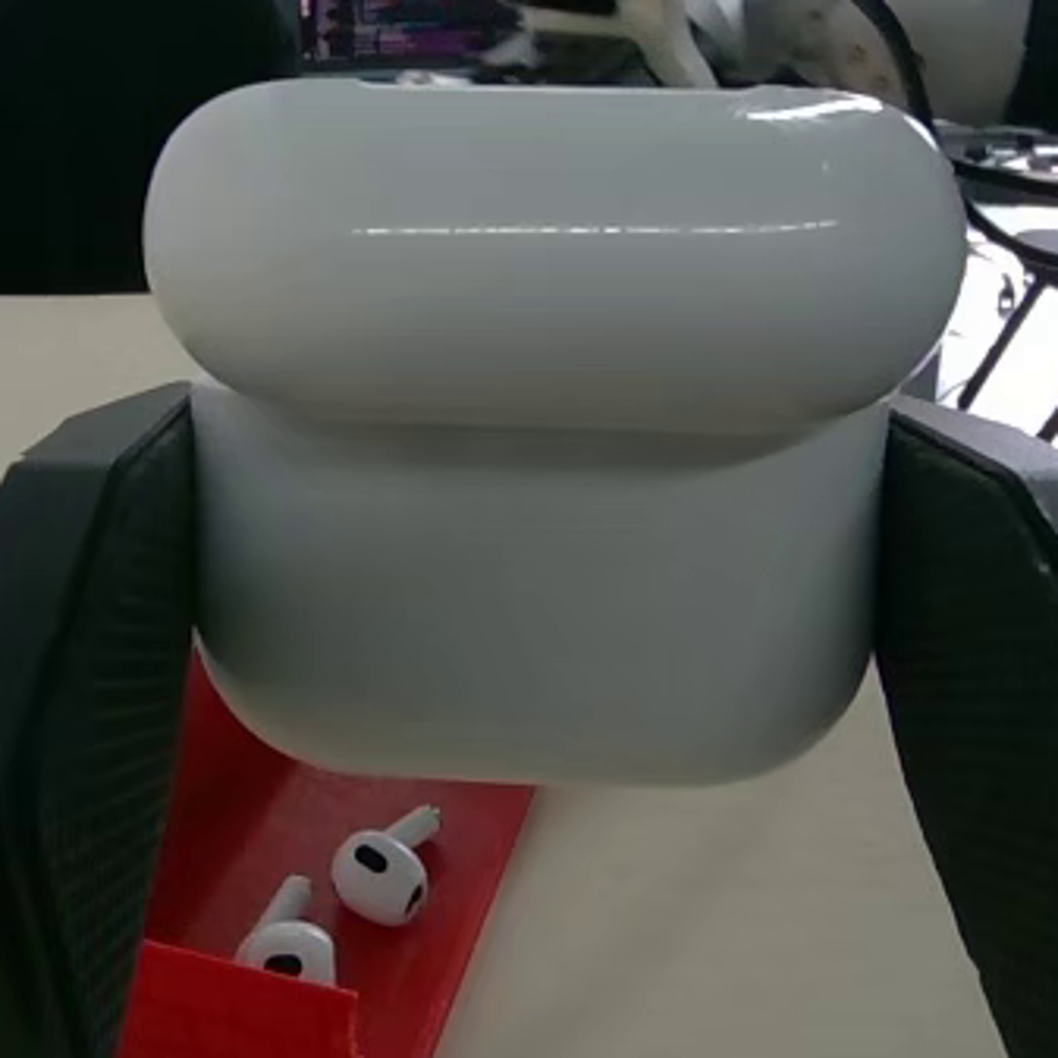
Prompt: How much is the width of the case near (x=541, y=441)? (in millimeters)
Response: about 50 millimeters

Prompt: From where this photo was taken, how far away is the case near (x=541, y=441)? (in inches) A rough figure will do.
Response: about 3 inches

